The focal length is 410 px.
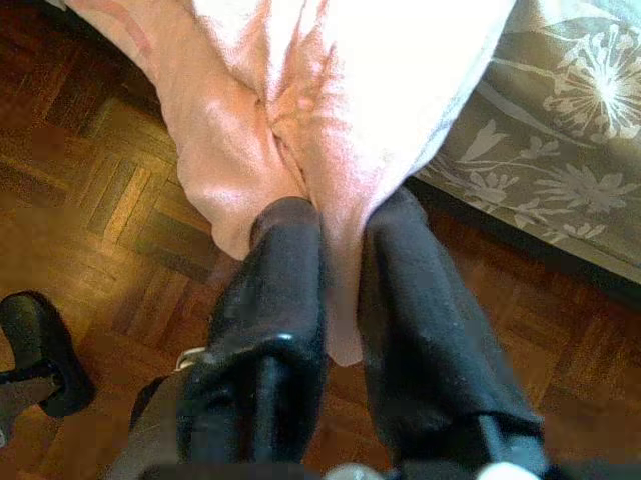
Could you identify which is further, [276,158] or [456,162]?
[456,162]

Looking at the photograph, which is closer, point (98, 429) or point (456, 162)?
point (456, 162)

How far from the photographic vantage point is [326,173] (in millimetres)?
81

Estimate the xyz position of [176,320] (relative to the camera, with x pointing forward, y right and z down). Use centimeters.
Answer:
(65.8, -23.5, 13.9)

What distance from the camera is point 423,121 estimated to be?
85 mm

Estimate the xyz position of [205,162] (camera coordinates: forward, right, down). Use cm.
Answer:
(12.0, -3.4, -2.2)

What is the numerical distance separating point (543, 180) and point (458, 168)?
0.087 meters

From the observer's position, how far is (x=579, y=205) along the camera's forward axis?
1.423 feet

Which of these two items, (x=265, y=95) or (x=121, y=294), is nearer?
(x=265, y=95)

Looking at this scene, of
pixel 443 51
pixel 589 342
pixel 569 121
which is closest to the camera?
pixel 443 51

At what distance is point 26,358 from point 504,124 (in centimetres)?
72.8

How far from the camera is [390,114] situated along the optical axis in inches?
3.28

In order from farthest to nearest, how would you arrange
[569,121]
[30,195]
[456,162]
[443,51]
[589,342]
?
[589,342], [30,195], [456,162], [569,121], [443,51]

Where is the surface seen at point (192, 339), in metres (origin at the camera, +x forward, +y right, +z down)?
(0.666, -0.211, 0.173)

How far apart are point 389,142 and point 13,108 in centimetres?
74.4

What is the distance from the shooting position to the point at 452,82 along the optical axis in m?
0.088

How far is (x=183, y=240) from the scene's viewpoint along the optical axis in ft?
2.147

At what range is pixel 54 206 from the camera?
2.048 feet

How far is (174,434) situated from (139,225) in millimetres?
640

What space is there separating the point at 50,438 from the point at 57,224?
1.132 ft

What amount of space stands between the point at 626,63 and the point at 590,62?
0.027 m

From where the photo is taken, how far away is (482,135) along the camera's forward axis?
37.6 centimetres

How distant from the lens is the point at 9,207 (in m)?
0.615
